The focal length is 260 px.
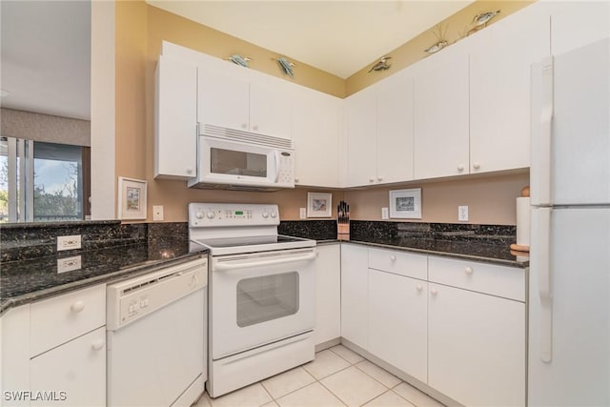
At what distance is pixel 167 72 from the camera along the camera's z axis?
1.72m

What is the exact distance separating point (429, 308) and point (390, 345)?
1.44 ft

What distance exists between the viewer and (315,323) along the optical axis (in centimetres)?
200

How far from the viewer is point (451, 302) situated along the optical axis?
146 centimetres

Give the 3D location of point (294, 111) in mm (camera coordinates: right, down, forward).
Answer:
(-86, -794, 2273)

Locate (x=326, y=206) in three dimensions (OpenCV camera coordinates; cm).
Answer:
(23, 3, 279)

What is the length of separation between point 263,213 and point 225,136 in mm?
727

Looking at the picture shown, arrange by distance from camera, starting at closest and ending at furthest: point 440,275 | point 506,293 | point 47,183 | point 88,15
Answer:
point 506,293 < point 440,275 < point 88,15 < point 47,183

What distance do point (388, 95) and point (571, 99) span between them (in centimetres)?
127

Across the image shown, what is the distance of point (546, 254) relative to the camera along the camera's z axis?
3.42 feet

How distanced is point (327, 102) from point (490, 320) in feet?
6.73

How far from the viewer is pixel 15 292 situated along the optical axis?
75 centimetres

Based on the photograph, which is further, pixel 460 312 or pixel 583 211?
pixel 460 312

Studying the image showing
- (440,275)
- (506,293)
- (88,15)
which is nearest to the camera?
(506,293)

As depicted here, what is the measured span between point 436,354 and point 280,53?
271 centimetres

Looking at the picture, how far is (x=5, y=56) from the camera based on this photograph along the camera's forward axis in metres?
2.57

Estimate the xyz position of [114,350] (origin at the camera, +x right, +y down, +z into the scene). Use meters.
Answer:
(-0.73, 0.56, 1.01)

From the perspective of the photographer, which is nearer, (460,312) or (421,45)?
(460,312)

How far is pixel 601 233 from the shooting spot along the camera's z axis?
931 millimetres

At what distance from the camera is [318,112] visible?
7.95 feet

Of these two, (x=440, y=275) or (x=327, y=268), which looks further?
(x=327, y=268)

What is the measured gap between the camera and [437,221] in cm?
210

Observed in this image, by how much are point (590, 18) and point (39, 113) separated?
5931 millimetres
